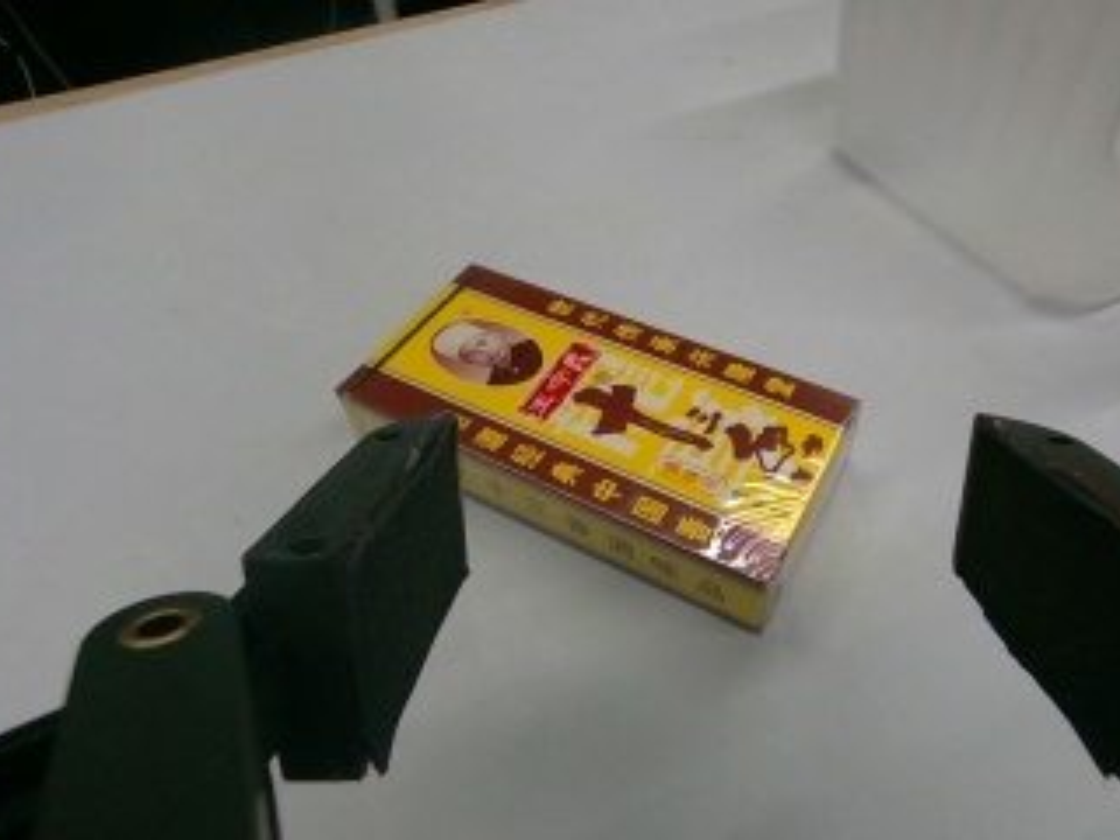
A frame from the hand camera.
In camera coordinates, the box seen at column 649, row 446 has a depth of seven inches.
